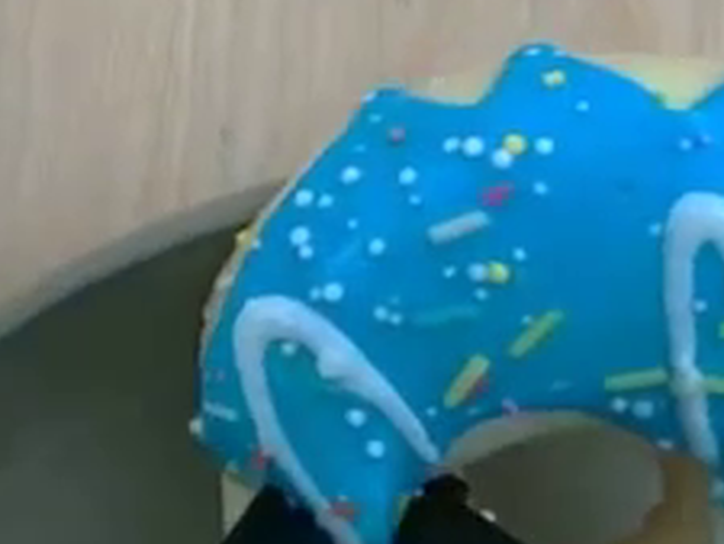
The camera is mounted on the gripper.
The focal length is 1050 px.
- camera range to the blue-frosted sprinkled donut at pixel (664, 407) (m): 0.09
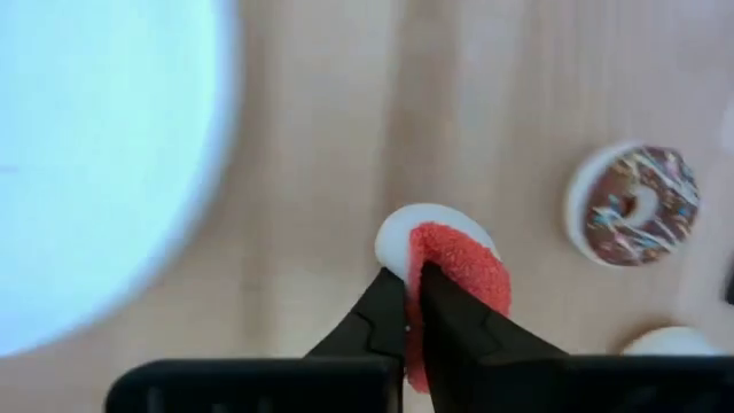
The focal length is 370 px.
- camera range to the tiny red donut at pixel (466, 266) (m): 0.10
